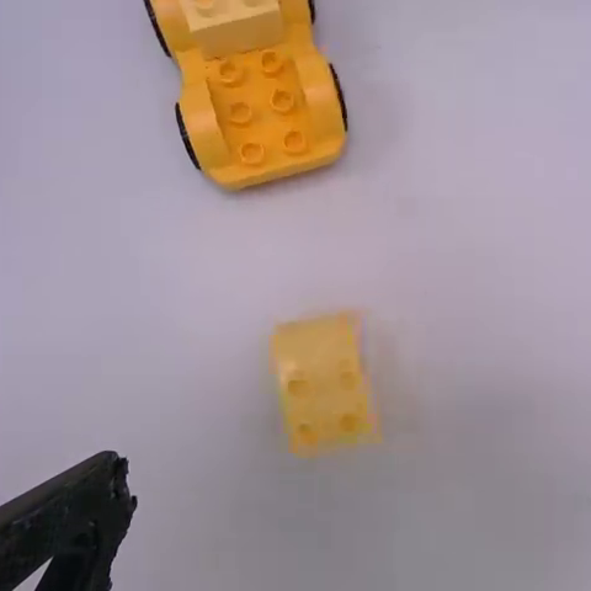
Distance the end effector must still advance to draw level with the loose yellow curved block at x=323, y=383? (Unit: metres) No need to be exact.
I'd say 0.07 m.
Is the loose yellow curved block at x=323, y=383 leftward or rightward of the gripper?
For the loose yellow curved block at x=323, y=383, it's left.
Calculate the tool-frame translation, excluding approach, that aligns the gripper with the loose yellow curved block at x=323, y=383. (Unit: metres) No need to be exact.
To line the gripper up with the loose yellow curved block at x=323, y=383 in its own frame, it should move 0.01 m to the left and 0.03 m down.
